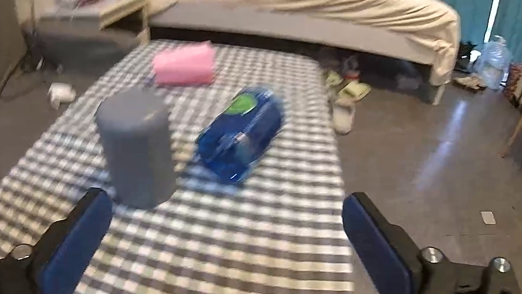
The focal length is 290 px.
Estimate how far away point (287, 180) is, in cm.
31.0
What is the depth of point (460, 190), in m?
0.898
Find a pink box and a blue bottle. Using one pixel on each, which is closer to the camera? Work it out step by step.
Pink box: at (185, 66), depth ≈ 45.4 cm
Blue bottle: at (240, 135), depth ≈ 27.6 cm
Depths: 27.6 < 45.4
Closer to the camera: blue bottle
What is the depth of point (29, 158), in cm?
30.6
